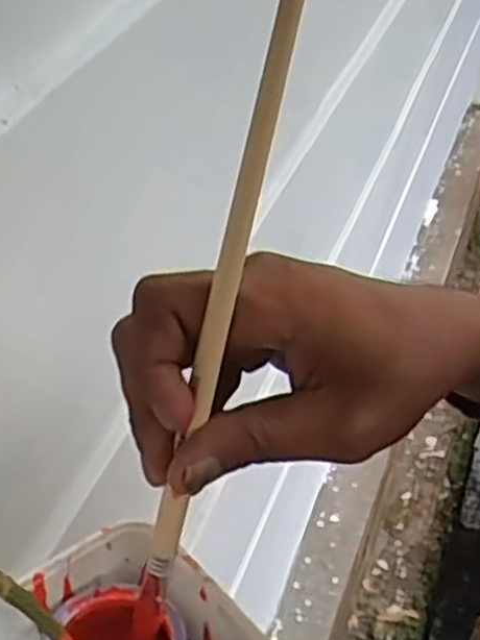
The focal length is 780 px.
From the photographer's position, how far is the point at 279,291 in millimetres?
262

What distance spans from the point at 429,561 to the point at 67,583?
1.495 meters

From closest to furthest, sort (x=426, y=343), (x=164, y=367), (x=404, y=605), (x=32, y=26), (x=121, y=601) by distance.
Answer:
(x=164, y=367) < (x=426, y=343) < (x=121, y=601) < (x=32, y=26) < (x=404, y=605)

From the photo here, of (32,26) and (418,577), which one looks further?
(418,577)

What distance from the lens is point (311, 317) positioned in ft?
0.867

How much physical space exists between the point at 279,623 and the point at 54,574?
1205mm

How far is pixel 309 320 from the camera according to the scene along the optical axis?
0.867 ft

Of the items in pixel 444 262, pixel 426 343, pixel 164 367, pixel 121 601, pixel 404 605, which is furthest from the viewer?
pixel 444 262

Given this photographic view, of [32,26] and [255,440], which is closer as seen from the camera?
[255,440]

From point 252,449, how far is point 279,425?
1.3cm

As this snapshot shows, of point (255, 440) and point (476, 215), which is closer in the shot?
point (255, 440)

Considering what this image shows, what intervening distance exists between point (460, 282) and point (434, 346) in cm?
194.4

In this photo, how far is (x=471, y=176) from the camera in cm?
230.9

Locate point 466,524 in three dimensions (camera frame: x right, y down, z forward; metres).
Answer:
(0.538, 0.485, 1.896)

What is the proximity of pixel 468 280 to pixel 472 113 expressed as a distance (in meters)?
0.595

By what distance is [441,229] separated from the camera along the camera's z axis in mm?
2157

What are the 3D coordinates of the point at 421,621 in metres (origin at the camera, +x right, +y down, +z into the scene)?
(0.362, 0.602, 1.609)

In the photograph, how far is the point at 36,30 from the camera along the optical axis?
40.0cm

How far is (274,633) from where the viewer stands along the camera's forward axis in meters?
1.440

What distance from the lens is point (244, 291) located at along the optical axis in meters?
0.258

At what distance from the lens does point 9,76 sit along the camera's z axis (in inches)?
15.39

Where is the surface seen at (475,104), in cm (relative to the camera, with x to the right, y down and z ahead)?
(73.6, -67.4, 241.6)
